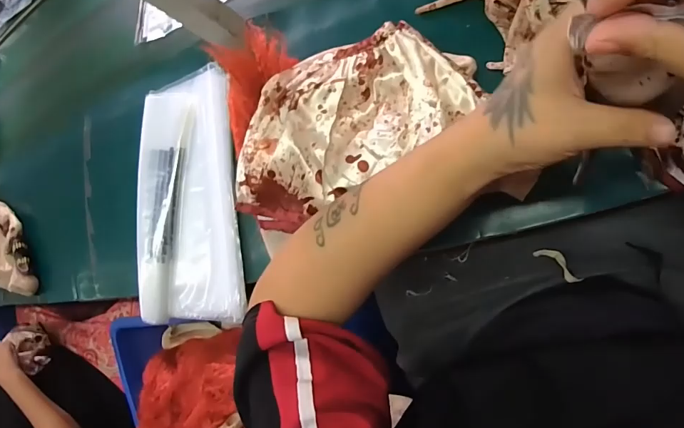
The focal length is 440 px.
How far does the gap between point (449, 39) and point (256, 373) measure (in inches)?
15.48

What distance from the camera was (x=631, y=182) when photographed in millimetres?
369

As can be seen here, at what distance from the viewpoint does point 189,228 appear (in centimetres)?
58.2

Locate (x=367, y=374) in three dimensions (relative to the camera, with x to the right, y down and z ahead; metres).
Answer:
(0.016, 0.124, 0.325)

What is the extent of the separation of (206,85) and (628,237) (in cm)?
58.4

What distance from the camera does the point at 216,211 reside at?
55.0 centimetres

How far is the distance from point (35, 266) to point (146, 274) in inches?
15.11

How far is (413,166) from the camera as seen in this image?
0.922ft

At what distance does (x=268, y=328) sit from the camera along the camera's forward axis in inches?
12.82

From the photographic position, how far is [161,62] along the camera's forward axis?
0.630m

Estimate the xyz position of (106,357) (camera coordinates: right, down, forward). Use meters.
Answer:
(-0.542, 0.332, 0.857)

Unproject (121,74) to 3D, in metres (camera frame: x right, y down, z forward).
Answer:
(-0.390, -0.225, 0.664)

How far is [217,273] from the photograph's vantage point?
552 millimetres

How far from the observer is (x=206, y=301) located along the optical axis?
565mm

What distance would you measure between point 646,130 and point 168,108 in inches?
22.72

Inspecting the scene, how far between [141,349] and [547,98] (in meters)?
0.766

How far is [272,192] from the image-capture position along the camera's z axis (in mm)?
442

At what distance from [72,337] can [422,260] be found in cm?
91.1
